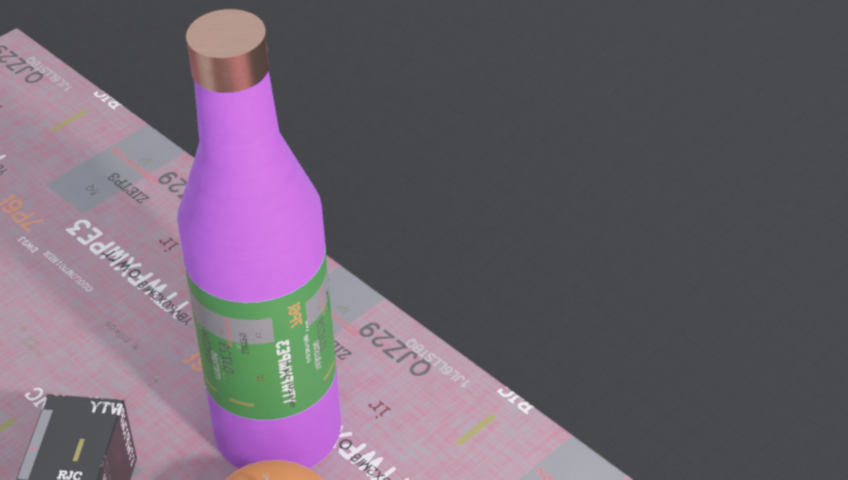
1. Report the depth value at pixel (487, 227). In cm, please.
207.1 centimeters.
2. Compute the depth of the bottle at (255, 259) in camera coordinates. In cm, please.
72.2 centimeters.
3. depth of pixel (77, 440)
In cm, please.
78.2 centimeters.
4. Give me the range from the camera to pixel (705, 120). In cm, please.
219.6 centimeters.
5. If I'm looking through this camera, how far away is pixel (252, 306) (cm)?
74.0 centimeters.
